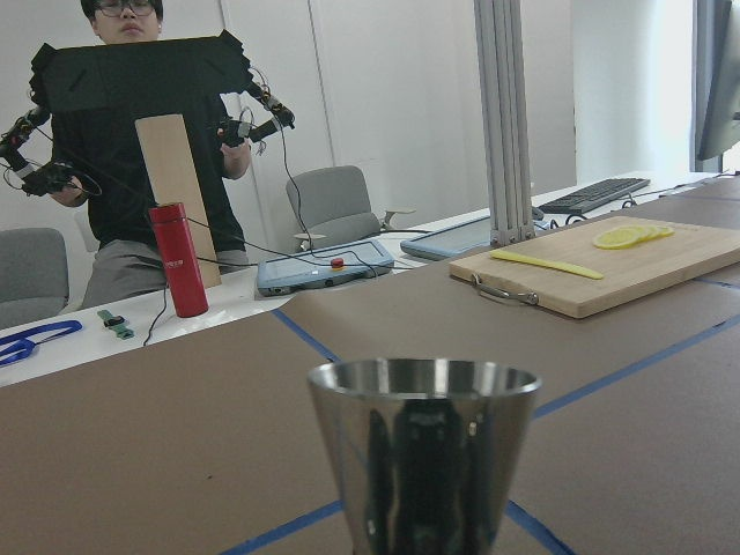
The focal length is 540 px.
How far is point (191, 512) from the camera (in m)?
0.34
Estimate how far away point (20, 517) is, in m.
0.36
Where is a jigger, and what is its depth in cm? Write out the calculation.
Pixel: (422, 434)
Edges: (328, 456), (517, 456)
Span in pixels = 517 − 328 = 189 px
Actual span ≈ 7.2 cm
Depth = focal length × actual span ÷ span in pixels = 540 × 7.2 ÷ 189 = 20.6 cm
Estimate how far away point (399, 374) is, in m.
0.27
